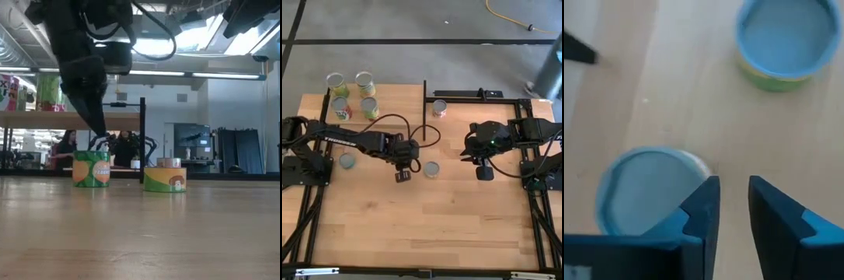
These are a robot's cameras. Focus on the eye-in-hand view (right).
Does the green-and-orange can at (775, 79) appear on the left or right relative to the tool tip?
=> Going by the photo, right.
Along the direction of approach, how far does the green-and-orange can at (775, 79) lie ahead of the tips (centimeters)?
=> Around 7.5 cm forward.
